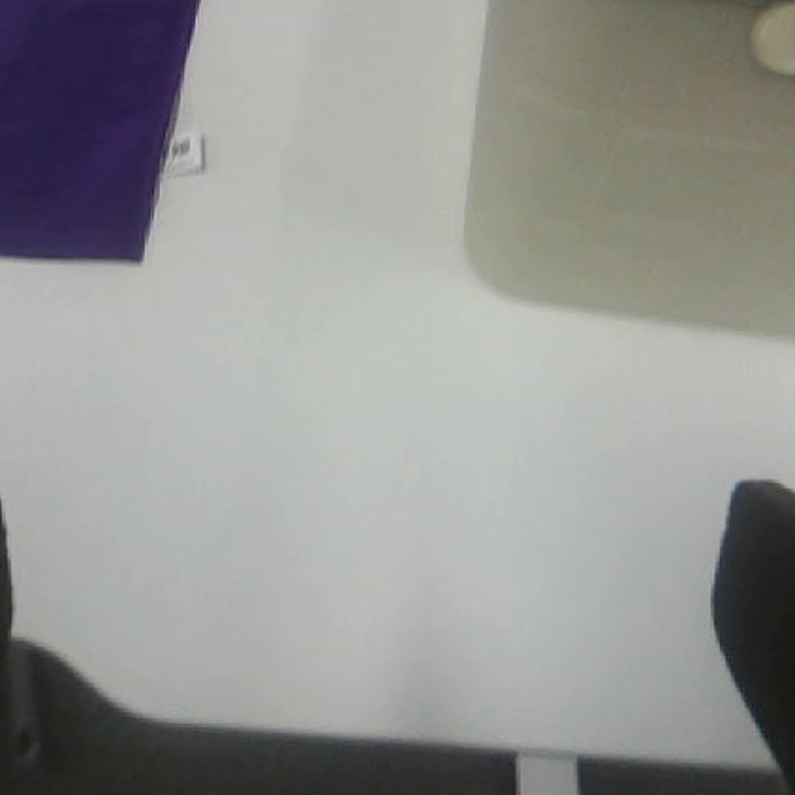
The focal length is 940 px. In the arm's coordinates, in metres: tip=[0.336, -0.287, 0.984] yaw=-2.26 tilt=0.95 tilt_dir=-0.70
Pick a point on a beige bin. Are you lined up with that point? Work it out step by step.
Beige bin: pixel (724, 147)
Going straight down, the gripper lands at: (340, 787)
Gap right in the image ≈ 0.119 m
Gap up in the image ≈ 0.164 m
Image right, in the arm's axes = (cos(yaw), sin(yaw)) = (cos(-2.26), sin(-2.26)) = (-0.636, -0.772)
Image up, in the arm's axes = (-sin(yaw), cos(yaw)) = (0.772, -0.636)
Move = gap right × image right + gap up × image up = 0.119 × (-0.636, -0.772) + 0.164 × (0.772, -0.636) = (0.051, -0.196) m
New position = tip + move = (0.336, -0.287) + (0.051, -0.196) = (0.387, -0.483) m
Length of the move = √(0.051² + (-0.196)²) = 0.203 m
Lined up (within 0.02 m)? 0.203 ≥ 0.02, so no
